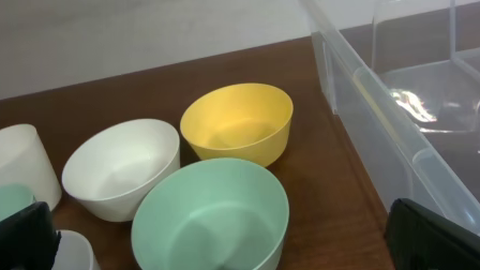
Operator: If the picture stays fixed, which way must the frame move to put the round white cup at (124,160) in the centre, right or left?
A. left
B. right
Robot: A
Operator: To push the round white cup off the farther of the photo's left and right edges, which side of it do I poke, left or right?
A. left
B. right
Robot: A
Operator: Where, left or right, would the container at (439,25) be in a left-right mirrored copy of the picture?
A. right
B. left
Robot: B
